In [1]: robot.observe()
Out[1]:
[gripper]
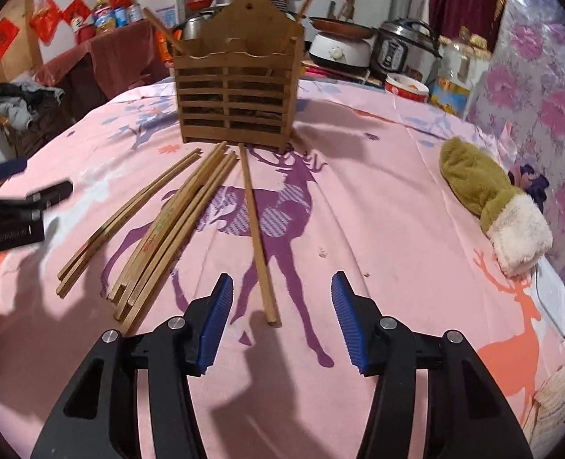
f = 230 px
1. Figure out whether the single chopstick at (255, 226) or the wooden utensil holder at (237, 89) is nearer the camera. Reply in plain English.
Going with the single chopstick.
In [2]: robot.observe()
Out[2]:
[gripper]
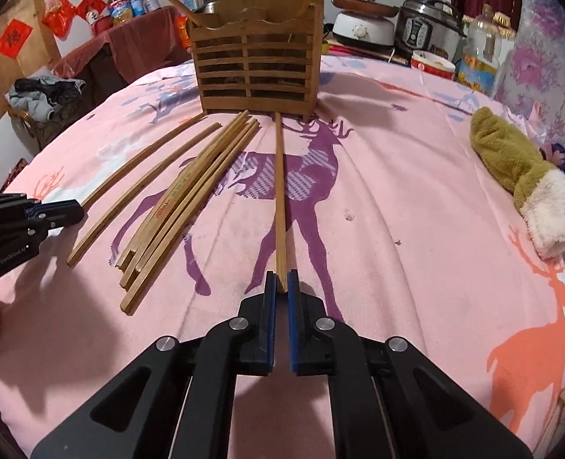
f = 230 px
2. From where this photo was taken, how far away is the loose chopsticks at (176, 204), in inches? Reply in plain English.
6.3 in or so.
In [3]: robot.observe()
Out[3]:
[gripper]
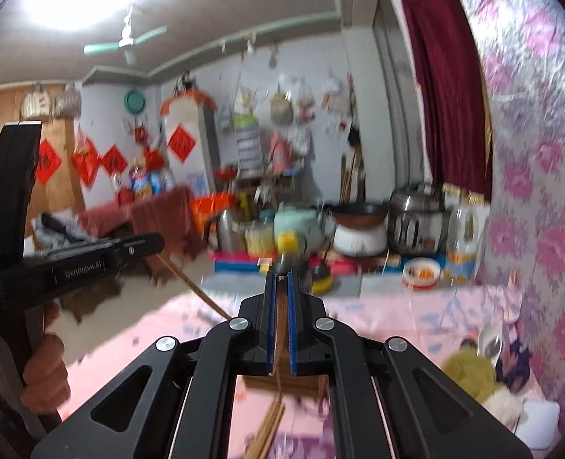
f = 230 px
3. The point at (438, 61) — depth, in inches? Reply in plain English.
23.1 in from the camera.
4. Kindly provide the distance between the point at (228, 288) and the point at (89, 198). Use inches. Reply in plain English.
Around 86.7 in.
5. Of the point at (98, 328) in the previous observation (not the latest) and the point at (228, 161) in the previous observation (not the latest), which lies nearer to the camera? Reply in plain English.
Pretty sure it's the point at (98, 328) in the previous observation (not the latest).
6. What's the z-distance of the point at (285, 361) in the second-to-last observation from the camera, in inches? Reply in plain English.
I'd say 4.0 in.
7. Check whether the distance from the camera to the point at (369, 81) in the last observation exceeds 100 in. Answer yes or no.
no
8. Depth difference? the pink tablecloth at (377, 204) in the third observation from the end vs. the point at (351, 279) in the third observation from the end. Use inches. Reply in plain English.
It's 2.2 in farther away.
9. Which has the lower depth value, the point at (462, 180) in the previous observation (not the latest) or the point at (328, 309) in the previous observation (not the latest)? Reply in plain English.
The point at (328, 309) in the previous observation (not the latest), by the look of it.
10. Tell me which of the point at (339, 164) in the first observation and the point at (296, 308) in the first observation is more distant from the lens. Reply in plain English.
Farther: the point at (339, 164) in the first observation
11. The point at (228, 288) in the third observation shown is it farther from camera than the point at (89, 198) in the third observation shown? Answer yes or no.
no
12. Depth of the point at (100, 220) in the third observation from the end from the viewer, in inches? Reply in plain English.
I'd estimate 7.0 in.
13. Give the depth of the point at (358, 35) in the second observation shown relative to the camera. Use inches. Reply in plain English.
Roughly 21.2 in from the viewpoint.
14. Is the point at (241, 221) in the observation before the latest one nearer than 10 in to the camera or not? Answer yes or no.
yes
